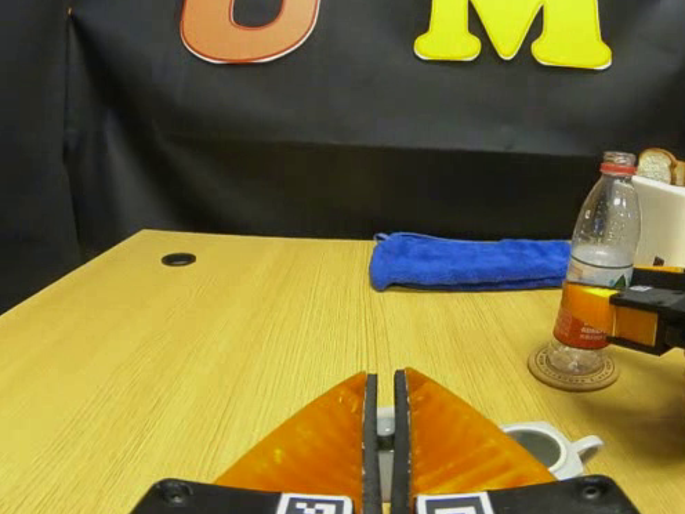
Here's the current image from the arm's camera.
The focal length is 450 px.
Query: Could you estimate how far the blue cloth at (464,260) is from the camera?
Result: 58.3 cm.
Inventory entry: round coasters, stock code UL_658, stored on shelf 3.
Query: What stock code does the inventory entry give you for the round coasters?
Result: UL_658
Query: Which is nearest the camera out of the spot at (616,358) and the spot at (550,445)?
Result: The spot at (550,445).
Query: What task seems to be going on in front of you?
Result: Another gripper seems to be picking up or setting down a plastic bottle at a round coaster.
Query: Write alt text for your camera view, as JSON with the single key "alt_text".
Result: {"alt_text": "A wooden table with a cup, a folded blue cloth and a plastic bottle on a round coaster, with orange gripper fingers in the foreground and a black backdrop behind."}
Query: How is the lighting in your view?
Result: The table is evenly and brightly lit, while the backdrop behind it is dark.
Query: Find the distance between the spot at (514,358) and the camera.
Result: 39.4 cm.
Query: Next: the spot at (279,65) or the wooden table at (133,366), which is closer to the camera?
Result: The wooden table at (133,366).
